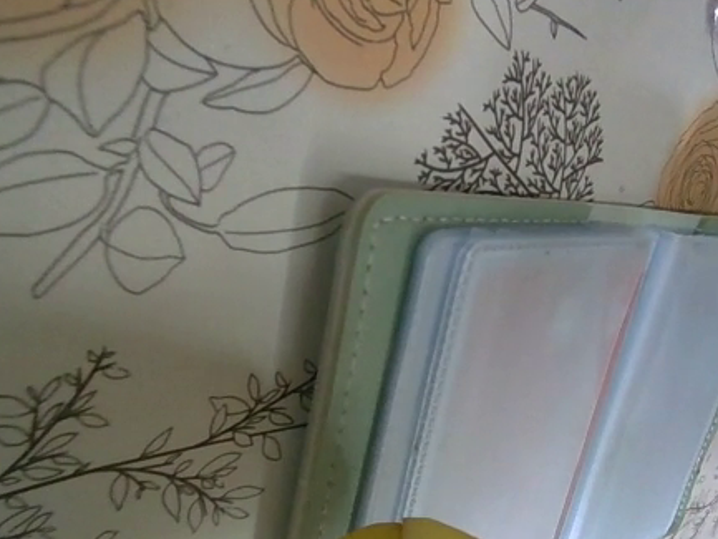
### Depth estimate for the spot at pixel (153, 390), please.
0.079 m

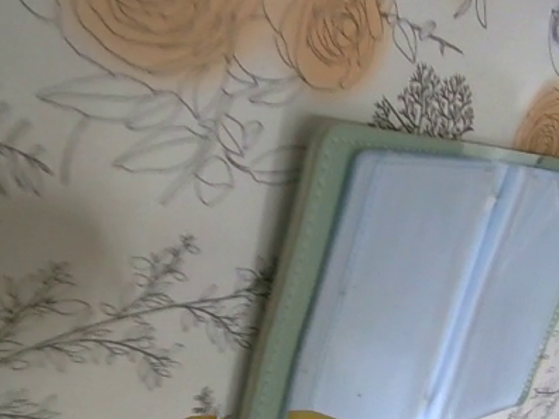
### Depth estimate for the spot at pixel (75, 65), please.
0.088 m

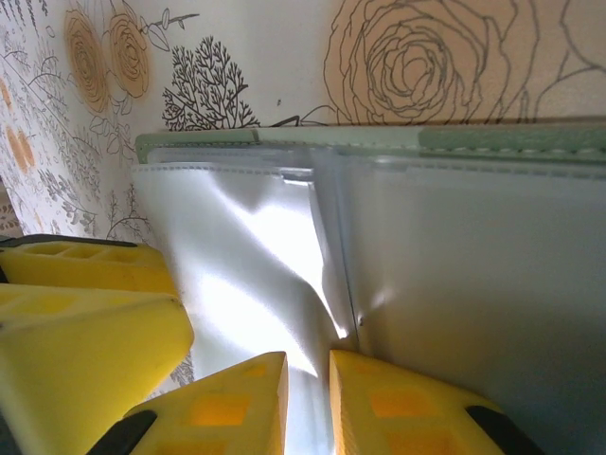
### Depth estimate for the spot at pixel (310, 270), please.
0.088 m

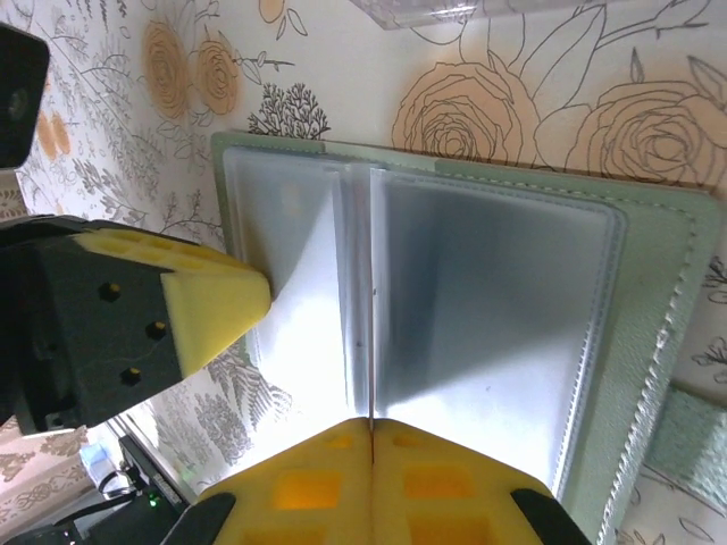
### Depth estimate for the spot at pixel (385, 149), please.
0.124 m

